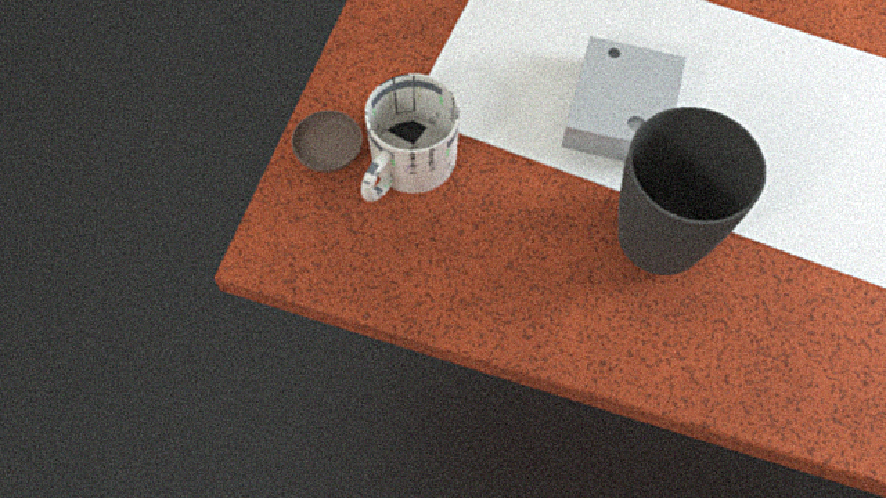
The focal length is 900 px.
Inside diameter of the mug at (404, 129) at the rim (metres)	0.073
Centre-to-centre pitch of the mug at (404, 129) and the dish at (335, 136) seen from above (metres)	0.076
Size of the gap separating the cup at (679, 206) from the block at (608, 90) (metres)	0.022
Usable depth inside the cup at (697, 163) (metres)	0.114
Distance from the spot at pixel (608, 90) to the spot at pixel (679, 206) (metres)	0.118
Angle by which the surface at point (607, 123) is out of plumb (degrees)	90
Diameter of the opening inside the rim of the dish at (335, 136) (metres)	0.059
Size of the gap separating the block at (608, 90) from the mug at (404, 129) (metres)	0.092
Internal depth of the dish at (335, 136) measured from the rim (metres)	0.012
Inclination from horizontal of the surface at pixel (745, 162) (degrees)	87
